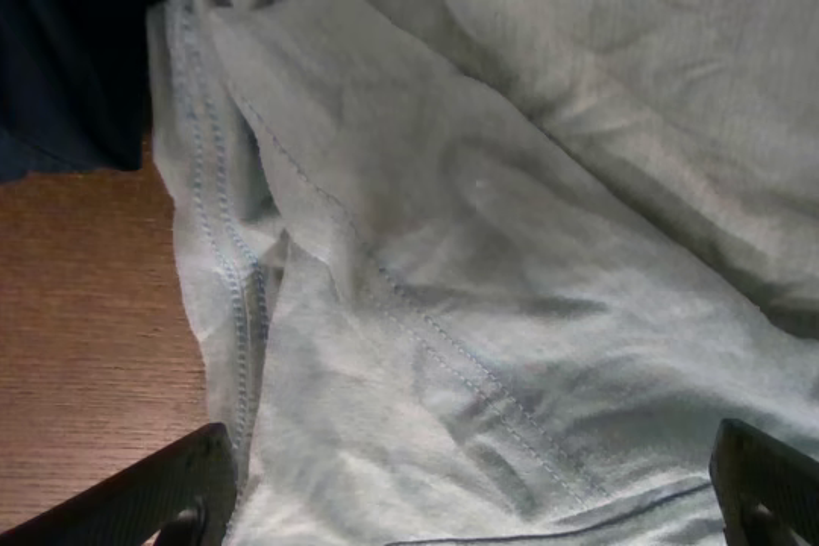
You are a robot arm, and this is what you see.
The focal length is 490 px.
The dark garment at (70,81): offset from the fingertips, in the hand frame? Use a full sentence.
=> In the tool frame, the dark garment at (70,81) is offset from the fingertips by 3.3 inches left, 2.5 inches up and 1.4 inches forward.
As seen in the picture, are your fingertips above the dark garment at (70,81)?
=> No.
